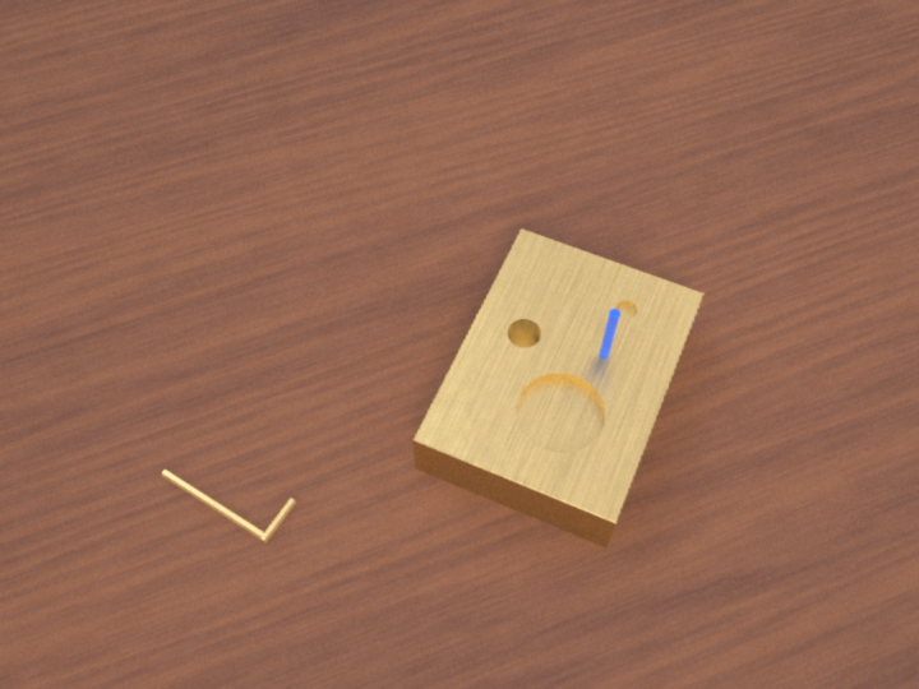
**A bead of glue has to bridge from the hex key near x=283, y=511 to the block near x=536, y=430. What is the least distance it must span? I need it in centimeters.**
5

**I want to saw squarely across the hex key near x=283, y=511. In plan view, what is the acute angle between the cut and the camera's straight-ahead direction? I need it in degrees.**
32

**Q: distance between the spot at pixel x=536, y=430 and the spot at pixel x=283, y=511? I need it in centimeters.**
11

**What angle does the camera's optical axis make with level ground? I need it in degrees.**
60

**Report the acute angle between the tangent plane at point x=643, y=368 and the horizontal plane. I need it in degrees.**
0

